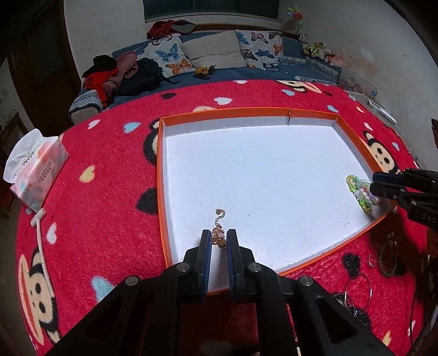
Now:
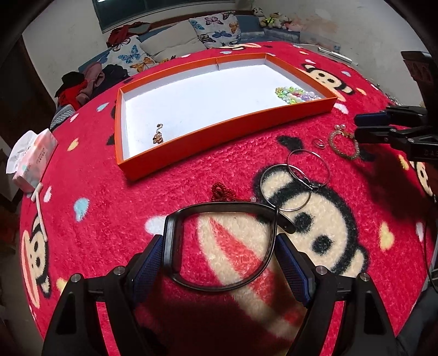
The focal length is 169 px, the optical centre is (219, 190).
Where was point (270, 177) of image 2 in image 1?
hidden
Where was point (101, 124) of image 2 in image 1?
[128, 160]
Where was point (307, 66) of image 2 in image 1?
[367, 136]
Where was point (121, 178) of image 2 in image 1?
hidden
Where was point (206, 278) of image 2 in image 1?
out of view
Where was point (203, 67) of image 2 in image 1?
[271, 117]
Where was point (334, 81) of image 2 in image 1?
[389, 161]
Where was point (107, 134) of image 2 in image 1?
[137, 186]
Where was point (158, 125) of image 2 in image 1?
[218, 211]
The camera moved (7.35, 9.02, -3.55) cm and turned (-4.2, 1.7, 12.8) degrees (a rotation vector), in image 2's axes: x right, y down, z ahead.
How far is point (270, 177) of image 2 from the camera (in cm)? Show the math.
Same point in image 1: hidden, so can't triangulate
Depth ~ 15.1 cm
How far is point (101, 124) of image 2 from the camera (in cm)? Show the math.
Same point in image 1: (128, 160)
Lens distortion: too large to triangulate
Depth ~ 22.5 cm
